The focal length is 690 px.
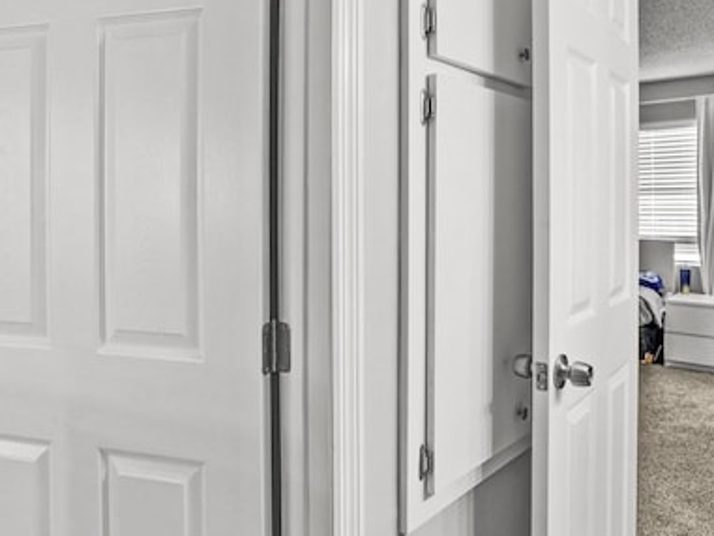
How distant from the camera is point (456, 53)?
1307 mm

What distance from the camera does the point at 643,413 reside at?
13.6 feet

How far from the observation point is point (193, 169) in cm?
117

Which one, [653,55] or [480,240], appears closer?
[480,240]

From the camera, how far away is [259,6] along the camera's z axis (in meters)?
1.11

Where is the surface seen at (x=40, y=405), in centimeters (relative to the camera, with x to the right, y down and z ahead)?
(-59, 26, 130)

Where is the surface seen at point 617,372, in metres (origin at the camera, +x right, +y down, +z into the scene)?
(0.67, 0.27, 1.79)

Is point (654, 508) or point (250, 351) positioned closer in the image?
point (250, 351)

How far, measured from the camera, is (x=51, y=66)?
4.09ft

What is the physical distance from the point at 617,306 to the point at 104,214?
1250 millimetres

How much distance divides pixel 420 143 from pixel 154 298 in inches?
21.6

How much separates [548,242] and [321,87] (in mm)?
540

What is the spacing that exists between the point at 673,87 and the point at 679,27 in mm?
1560

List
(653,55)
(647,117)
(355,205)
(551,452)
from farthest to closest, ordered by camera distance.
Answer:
(647,117) > (653,55) > (551,452) > (355,205)

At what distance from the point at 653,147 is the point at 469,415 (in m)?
5.10

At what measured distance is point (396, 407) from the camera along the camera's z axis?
1.25m

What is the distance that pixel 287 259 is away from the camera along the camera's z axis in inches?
44.9

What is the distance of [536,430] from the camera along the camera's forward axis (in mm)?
1373

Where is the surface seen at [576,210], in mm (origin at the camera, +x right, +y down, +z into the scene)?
(466, -122, 1453)

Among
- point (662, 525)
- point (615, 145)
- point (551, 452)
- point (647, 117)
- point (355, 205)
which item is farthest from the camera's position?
point (647, 117)

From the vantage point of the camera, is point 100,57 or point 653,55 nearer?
point 100,57

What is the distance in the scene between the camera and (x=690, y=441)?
3.63 m

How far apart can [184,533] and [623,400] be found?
3.89 ft
